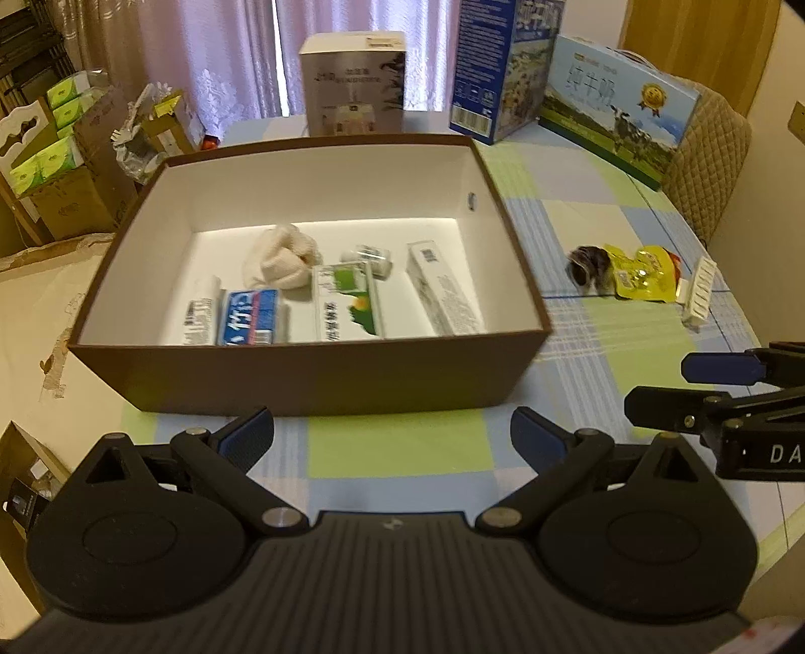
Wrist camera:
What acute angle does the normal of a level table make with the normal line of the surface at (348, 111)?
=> 90 deg.
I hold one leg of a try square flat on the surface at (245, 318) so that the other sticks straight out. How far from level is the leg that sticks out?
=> 89 deg.
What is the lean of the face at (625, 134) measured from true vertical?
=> 0 deg.
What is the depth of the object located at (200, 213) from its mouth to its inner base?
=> 4 inches.
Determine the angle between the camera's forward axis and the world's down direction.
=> 34 deg.
